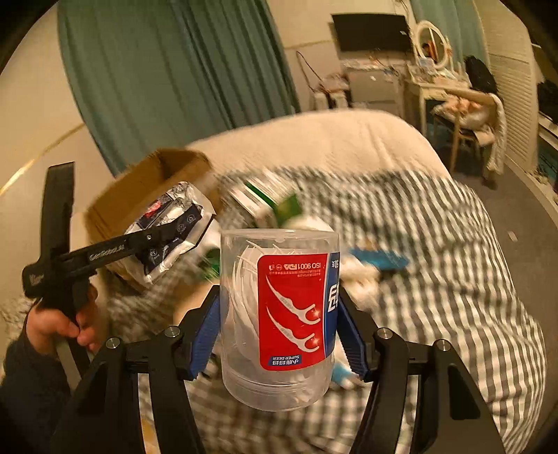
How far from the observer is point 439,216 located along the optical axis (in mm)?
264

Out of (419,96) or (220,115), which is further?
(220,115)

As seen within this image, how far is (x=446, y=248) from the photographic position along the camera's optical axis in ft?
0.758

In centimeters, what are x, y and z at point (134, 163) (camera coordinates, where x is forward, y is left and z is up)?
(115.1, 97.3, 47.1)

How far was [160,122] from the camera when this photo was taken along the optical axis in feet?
4.417

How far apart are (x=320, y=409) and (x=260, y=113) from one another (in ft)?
8.271

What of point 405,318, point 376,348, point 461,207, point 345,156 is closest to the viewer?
point 376,348

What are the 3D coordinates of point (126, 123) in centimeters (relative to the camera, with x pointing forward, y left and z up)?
(103.5, 102.7, 74.0)

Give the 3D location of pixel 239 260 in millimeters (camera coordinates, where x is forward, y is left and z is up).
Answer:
(88, 16, -11)

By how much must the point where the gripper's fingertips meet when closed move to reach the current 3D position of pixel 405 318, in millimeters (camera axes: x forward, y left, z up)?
(70, -142, -59)

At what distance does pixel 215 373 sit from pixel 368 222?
1.024ft

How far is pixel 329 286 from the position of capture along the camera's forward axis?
0.293ft

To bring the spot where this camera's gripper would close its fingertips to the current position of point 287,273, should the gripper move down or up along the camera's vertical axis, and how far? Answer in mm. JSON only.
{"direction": "up", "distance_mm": 21}

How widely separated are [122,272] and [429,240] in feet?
1.575

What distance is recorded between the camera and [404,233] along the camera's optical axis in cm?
28.3

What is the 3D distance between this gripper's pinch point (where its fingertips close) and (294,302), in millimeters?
47

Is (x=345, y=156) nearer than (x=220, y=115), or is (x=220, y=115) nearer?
(x=345, y=156)

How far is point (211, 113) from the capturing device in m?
2.025

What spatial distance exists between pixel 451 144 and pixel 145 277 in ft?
7.451

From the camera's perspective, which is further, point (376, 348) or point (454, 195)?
point (454, 195)

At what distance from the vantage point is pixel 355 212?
13.62 inches

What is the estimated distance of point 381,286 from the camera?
0.780 ft

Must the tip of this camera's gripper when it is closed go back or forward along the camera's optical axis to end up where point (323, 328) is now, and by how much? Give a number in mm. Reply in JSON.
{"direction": "back", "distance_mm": 42}

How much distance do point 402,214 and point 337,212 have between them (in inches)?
4.53

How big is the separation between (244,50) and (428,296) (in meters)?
2.501

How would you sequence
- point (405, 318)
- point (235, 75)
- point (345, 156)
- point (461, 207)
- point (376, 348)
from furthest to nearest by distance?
1. point (235, 75)
2. point (345, 156)
3. point (461, 207)
4. point (405, 318)
5. point (376, 348)

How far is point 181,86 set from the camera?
1.525 metres
